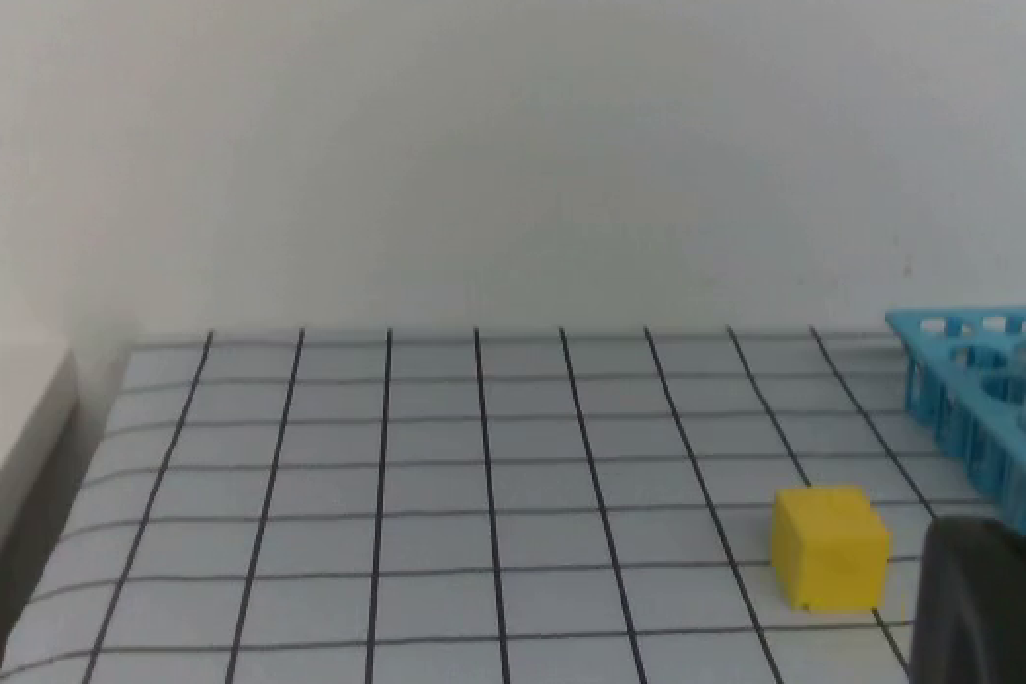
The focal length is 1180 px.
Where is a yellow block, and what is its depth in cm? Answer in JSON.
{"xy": [827, 538], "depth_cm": 48.7}
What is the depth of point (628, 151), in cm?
70.2
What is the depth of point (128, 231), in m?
0.701
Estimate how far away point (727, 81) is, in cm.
68.7
